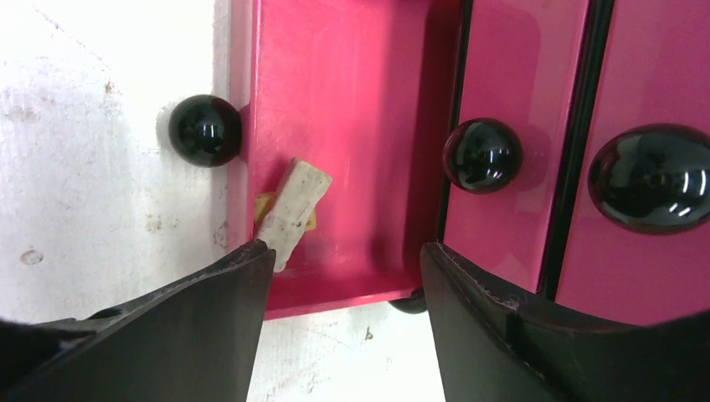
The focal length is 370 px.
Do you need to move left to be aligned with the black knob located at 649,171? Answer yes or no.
no
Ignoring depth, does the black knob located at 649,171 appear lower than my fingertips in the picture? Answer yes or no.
no
